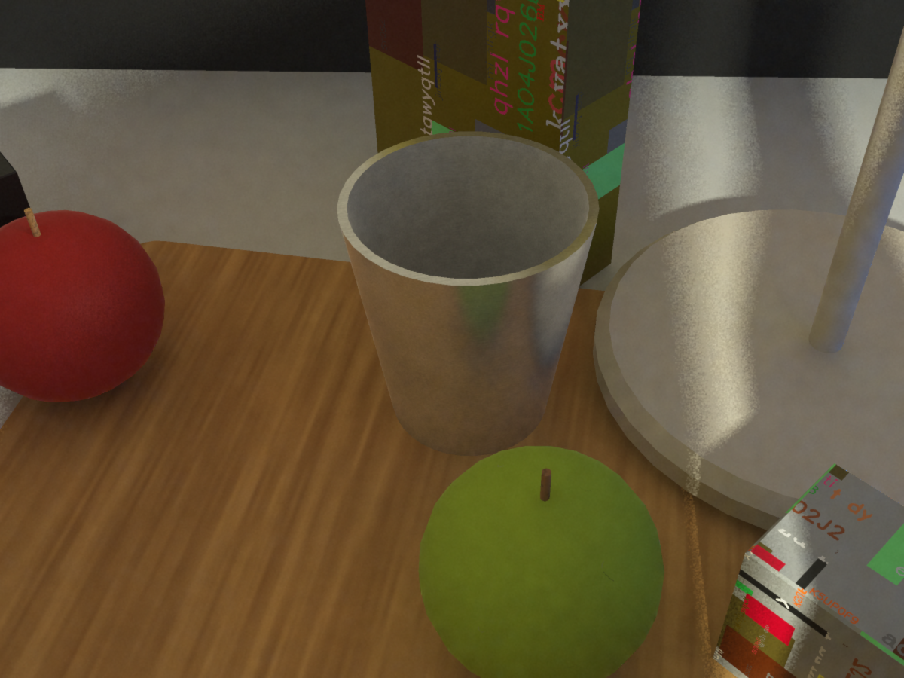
> Taking 50 centimeters as the threshold, is the cup at [468, 331] beyond it from the camera? Reply YES or NO.
NO
> Which is farther away in this picture, the spot at [523, 640] or the spot at [357, 374]?
spot at [357, 374]
> the depth at the spot at [175, 536]? [centimetres] Number only.
33
> Which one is less deep in the scene, the spot at [324, 392] or the spot at [418, 609]?
spot at [418, 609]
> Which is farther out, the spot at [511, 370] or the spot at [448, 87]?
spot at [448, 87]
